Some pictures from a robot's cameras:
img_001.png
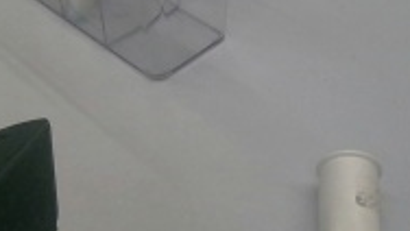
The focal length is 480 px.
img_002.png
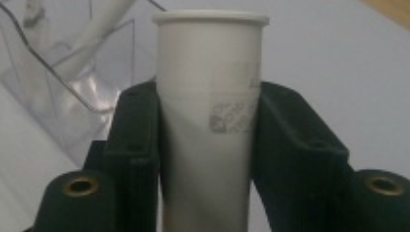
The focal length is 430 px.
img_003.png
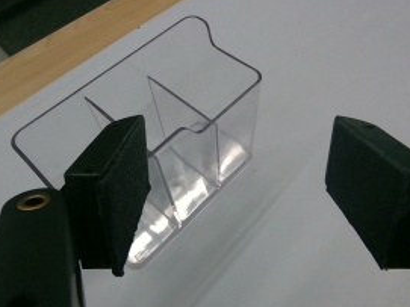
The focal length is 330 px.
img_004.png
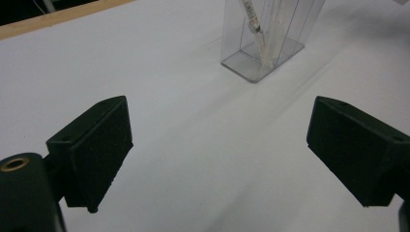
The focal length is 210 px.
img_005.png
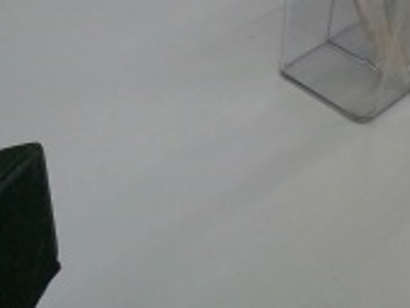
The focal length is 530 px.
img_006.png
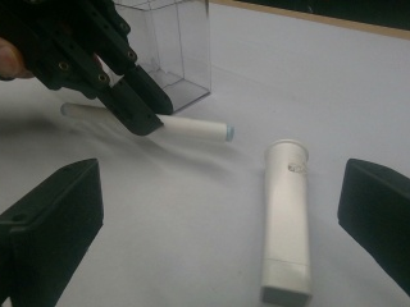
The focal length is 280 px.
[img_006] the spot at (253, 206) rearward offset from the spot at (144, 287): 1.4 inches
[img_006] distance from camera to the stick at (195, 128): 7.4 inches
